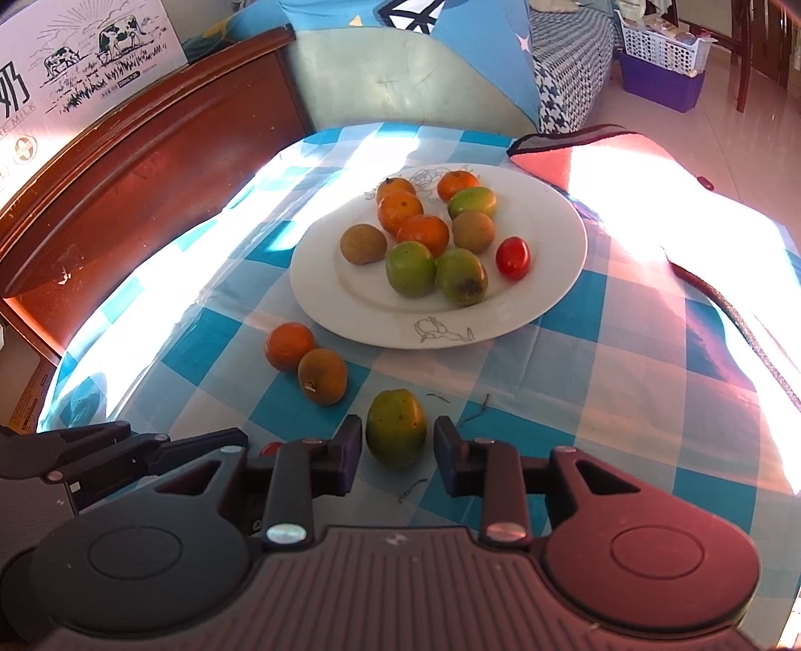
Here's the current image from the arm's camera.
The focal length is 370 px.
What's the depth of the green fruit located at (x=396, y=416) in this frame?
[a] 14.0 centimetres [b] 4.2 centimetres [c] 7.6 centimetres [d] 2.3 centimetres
[a]
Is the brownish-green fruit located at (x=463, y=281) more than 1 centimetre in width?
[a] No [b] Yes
[b]
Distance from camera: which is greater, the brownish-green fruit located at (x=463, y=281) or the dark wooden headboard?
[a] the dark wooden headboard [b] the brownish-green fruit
[a]
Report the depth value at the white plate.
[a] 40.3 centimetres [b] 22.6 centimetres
[b]
